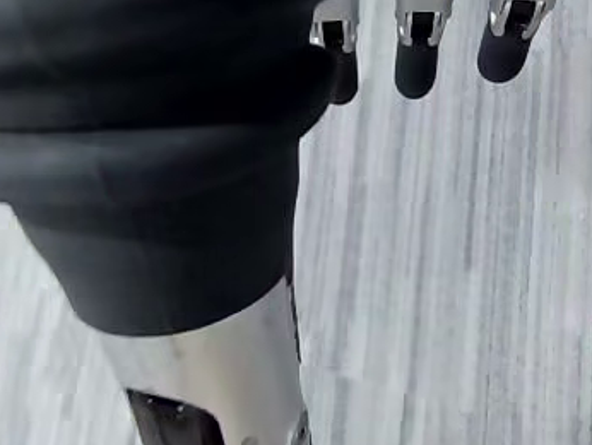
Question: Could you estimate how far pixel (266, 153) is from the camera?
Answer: 5.8 cm

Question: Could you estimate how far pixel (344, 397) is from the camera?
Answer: 76.8 cm

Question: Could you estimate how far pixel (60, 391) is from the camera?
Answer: 142.4 cm

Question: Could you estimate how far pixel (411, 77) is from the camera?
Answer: 18.7 cm

